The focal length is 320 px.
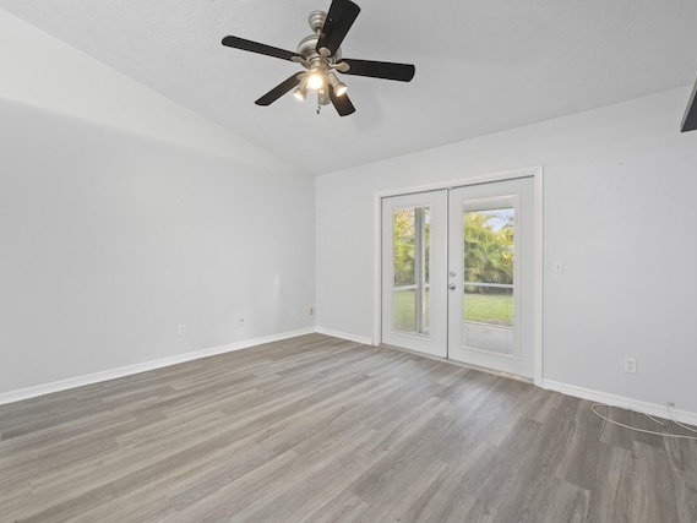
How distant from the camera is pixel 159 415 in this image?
2564 millimetres

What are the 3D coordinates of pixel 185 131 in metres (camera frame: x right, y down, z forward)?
(-1.99, -1.58, 3.85)

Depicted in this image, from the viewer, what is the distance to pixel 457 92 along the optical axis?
305cm

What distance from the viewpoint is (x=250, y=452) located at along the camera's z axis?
212 centimetres

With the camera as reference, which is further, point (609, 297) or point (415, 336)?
point (415, 336)

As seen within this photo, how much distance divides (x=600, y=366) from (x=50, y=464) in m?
4.26

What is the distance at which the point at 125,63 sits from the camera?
3.18m

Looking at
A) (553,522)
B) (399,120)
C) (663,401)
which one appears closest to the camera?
(553,522)

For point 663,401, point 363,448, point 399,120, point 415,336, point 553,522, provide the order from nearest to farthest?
point 553,522, point 363,448, point 663,401, point 399,120, point 415,336

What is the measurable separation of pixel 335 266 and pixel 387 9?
3522 mm

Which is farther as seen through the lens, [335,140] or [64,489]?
[335,140]

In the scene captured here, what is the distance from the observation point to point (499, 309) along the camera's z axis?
12.1 ft

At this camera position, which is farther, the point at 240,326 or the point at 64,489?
the point at 240,326

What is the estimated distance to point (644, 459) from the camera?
2178 millimetres

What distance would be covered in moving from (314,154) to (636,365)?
4.17 metres

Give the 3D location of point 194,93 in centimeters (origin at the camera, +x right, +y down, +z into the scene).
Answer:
(-174, -189, 356)

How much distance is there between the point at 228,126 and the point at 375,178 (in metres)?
2.11

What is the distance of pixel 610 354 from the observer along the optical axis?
2.98m

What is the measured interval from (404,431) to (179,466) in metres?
1.54

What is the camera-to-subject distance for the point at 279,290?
4.93 m

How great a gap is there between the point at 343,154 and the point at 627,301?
11.4ft

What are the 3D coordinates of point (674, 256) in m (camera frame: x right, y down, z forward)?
(2.57, -0.04, 2.71)

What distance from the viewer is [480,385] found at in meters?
3.33
